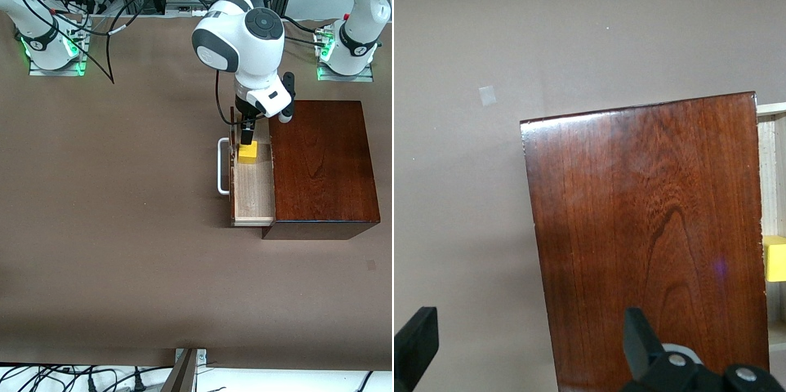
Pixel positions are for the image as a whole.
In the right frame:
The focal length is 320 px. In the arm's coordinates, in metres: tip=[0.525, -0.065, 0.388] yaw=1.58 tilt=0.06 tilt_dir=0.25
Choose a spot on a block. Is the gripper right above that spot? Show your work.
Block: at (783, 259)
Where the gripper would land: (539, 232)
Gap right in the picture ≈ 0.310 m
Gap up in the picture ≈ -0.054 m
Picture right, in the arm's axes = (cos(yaw), sin(yaw)) = (cos(1.58), sin(1.58)) = (-0.009, 1.000)
Picture up, in the arm's axes = (-sin(yaw), cos(yaw)) = (-1.000, -0.009)
Move = gap right × picture right + gap up × picture up = 0.310 × (-0.009, 1.000) + (-0.054) × (-1.000, -0.009) = (0.051, 0.310) m
Goal = tip + move = (0.525, -0.065) + (0.051, 0.310) = (0.576, 0.245) m
Length of the move = √(0.051² + 0.310²) = 0.314 m
Lined up (within 0.02 m)? 0.314 ≥ 0.02, so no
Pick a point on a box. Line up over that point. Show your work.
Box: at (646, 237)
Where the gripper would land: (539, 232)
Gap right in the picture ≈ 0.118 m
Gap up in the picture ≈ -0.009 m
Picture right, in the arm's axes = (cos(yaw), sin(yaw)) = (cos(1.58), sin(1.58)) = (-0.009, 1.000)
Picture up, in the arm's axes = (-sin(yaw), cos(yaw)) = (-1.000, -0.009)
Move = gap right × picture right + gap up × picture up = 0.118 × (-0.009, 1.000) + (-0.009) × (-1.000, -0.009) = (0.008, 0.118) m
Goal = tip + move = (0.525, -0.065) + (0.008, 0.118) = (0.533, 0.053) m
Length of the move = √(0.008² + 0.118²) = 0.118 m
Lined up to begin with (within 0.02 m)? 0.118 ≥ 0.02, so no
